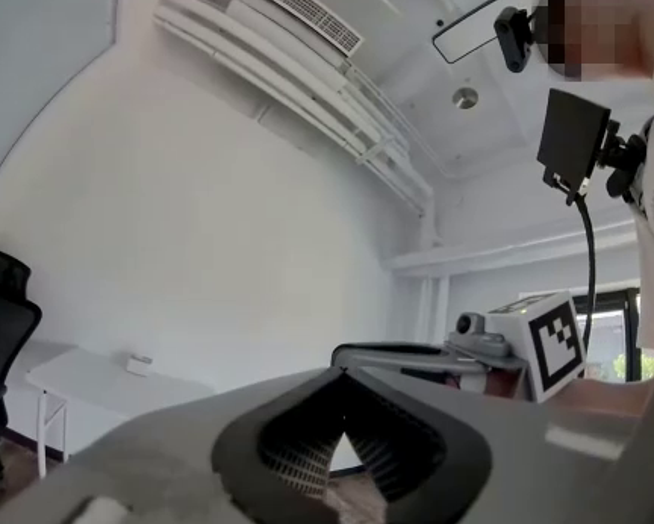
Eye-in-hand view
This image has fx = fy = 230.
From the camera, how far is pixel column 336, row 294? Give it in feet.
6.1 ft
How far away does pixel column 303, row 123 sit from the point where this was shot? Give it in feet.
6.1 ft
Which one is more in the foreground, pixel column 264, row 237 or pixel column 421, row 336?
pixel column 264, row 237
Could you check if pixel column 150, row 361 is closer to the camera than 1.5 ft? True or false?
false
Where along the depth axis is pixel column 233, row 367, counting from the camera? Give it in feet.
4.4 ft
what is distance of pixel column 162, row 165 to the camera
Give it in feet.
4.0 ft
